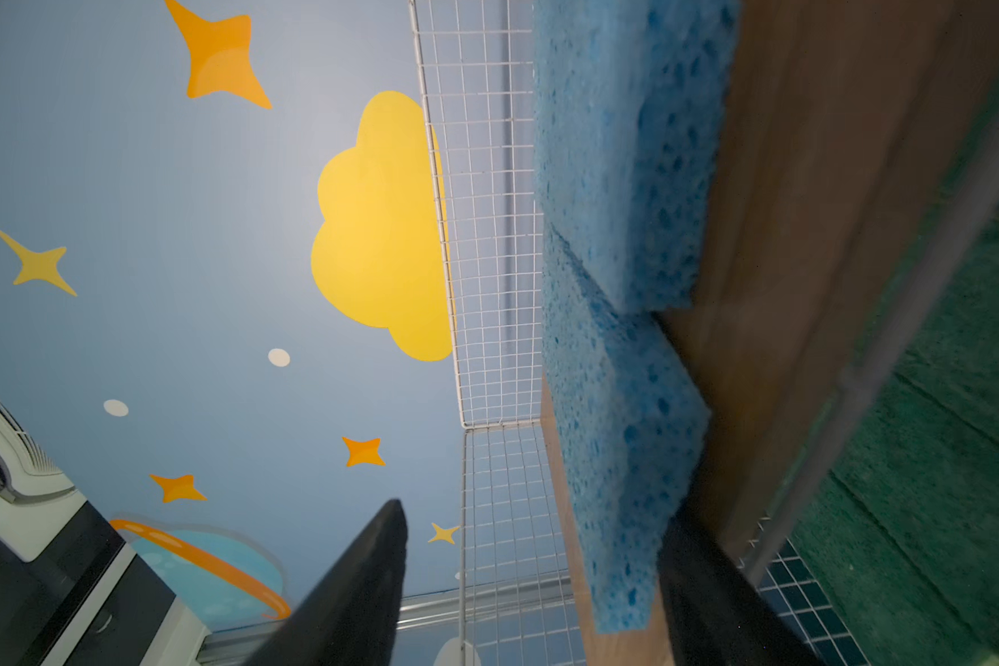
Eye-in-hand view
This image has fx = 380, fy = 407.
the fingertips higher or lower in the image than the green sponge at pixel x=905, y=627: Higher
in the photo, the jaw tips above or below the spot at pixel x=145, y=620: Above
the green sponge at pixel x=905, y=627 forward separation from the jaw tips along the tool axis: 3.9 cm
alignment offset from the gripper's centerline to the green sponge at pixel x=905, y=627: Right 18.6 cm; down 12.3 cm
